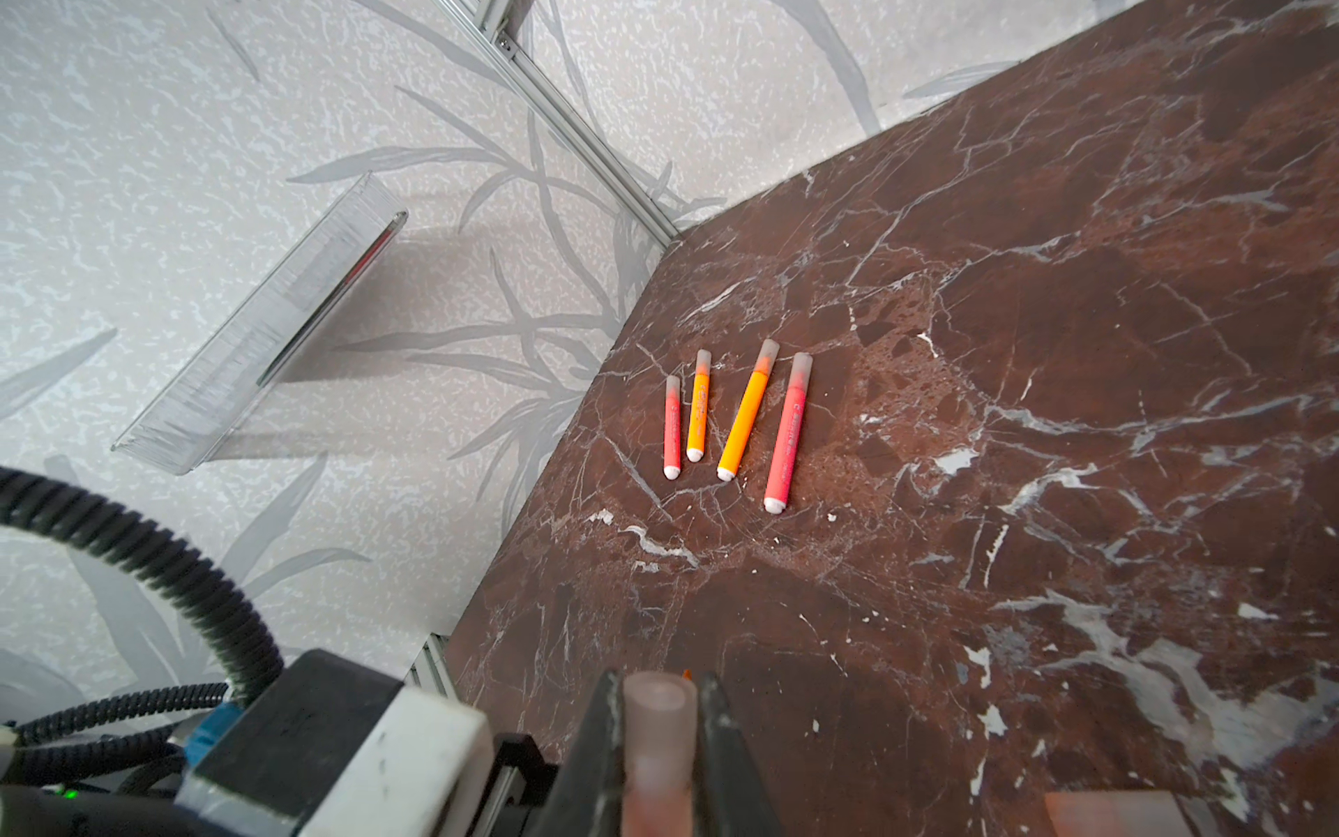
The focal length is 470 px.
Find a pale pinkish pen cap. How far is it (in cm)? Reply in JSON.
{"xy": [655, 724], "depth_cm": 7.6}
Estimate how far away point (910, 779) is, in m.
0.21
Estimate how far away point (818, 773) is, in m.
0.24
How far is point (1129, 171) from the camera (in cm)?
28.5
